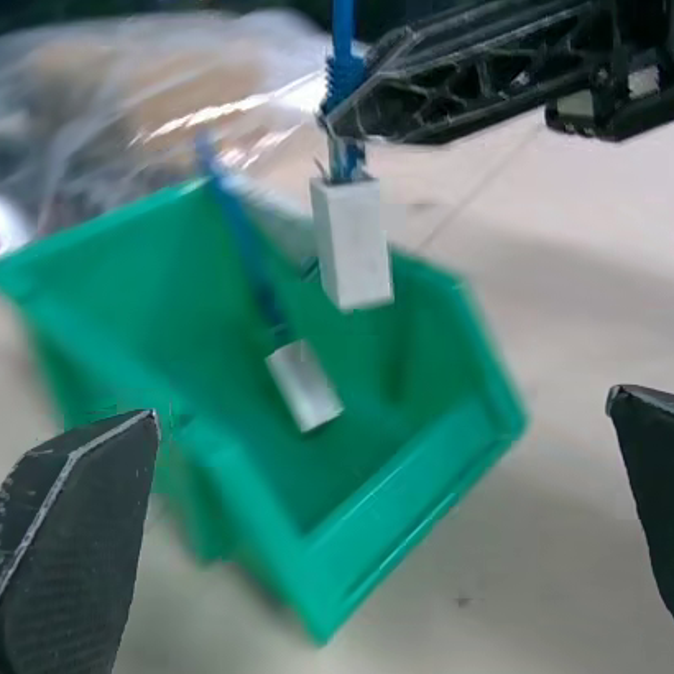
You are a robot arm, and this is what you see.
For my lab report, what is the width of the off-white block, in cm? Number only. 1.9
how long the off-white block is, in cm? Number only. 3.8
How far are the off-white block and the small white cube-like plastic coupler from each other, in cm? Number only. 10.3
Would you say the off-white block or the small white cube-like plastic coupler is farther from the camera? off-white block
